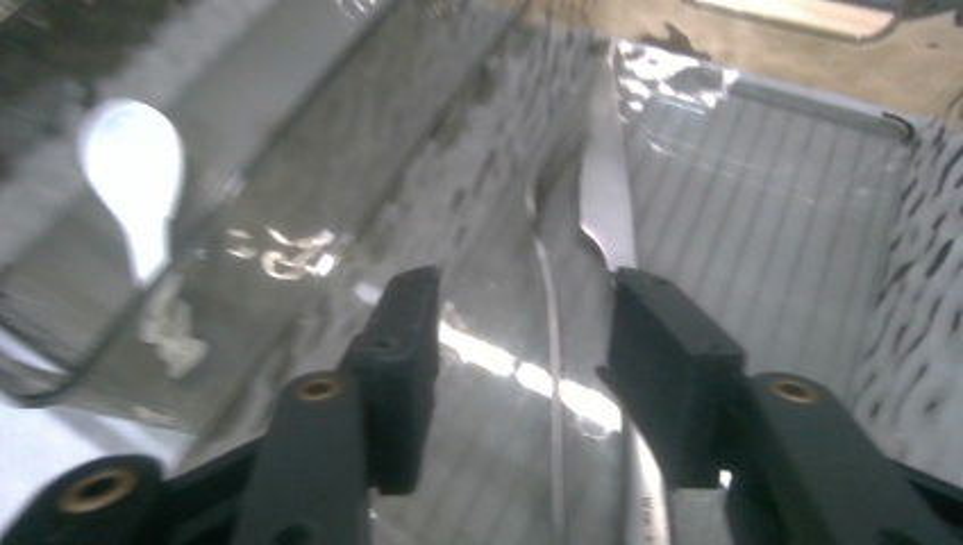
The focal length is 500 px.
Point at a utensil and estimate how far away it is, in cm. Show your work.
Location: (128, 141)
Edge pixels: (103, 203), (183, 166)
Size in the image = √((183 - 103)² + (203 - 166)²) = 88 px
Physical size ≈ 3.7 cm
Distance = focal length × physical size / size in the image = 500 × 3.7 / 88 = 21.0 cm
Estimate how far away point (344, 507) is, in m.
0.050
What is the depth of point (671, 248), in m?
0.201
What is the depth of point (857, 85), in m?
0.216
